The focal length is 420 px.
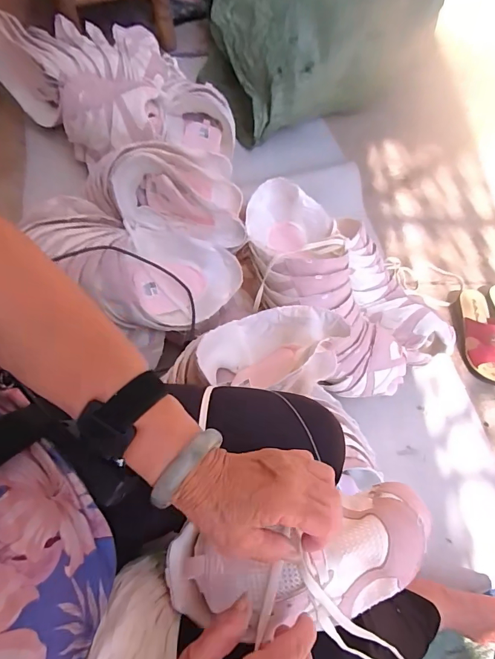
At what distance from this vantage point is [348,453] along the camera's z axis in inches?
23.85

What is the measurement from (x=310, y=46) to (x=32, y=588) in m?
1.155

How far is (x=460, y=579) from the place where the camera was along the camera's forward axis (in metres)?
0.622

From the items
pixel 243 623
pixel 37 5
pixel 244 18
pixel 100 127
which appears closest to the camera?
pixel 243 623

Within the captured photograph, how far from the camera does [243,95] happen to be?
1170 mm

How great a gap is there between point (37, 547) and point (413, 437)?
0.689 m

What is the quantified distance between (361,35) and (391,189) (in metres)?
0.325

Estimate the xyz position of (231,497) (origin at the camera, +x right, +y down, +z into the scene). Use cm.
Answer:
(-1.0, 11.2, 26.1)

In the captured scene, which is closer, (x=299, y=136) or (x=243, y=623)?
(x=243, y=623)

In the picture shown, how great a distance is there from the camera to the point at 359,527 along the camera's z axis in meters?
0.315

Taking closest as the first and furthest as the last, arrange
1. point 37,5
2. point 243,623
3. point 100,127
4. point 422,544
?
1. point 243,623
2. point 422,544
3. point 100,127
4. point 37,5

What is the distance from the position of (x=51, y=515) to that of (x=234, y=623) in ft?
0.488

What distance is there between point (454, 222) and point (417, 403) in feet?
1.767

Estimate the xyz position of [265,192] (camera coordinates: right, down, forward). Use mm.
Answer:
(35, -223, 773)

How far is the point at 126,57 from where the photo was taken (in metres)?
1.132

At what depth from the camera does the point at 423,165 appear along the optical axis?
1187 millimetres

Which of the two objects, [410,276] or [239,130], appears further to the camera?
[239,130]

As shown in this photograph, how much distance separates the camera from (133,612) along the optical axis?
306 millimetres

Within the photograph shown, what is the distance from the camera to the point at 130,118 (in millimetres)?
960

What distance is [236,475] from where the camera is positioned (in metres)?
0.270

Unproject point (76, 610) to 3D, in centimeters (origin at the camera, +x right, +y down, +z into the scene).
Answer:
(-12.2, 20.2, 28.0)

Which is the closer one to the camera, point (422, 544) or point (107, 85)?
point (422, 544)

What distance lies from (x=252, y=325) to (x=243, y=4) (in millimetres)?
876
